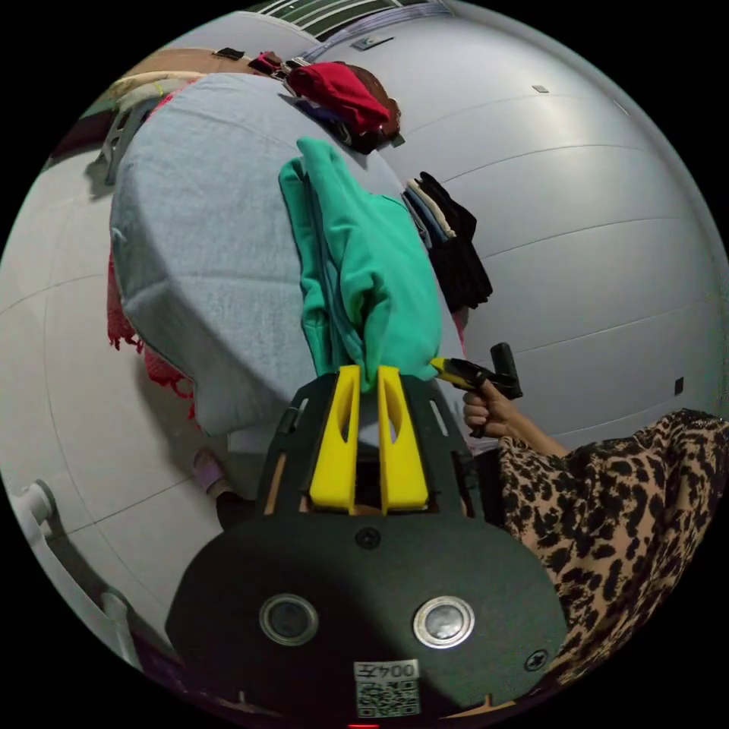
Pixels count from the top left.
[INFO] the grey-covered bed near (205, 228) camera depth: 109 millimetres.
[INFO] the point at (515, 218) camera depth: 758 millimetres.
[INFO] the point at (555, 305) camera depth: 784 millimetres.
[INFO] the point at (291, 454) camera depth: 72 millimetres.
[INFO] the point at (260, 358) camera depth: 138 millimetres.
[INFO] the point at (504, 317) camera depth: 943 millimetres.
